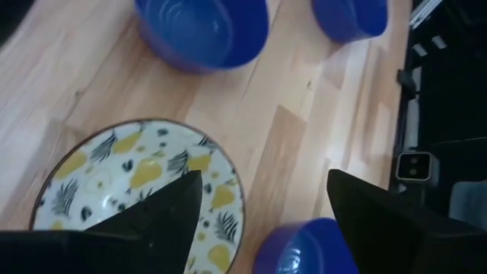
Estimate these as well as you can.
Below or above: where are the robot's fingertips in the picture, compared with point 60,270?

above

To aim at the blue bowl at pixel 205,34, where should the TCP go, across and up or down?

left: 50 mm and up: 70 mm

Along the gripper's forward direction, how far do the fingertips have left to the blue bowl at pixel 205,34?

171 mm

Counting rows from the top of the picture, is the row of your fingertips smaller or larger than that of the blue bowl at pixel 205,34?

larger

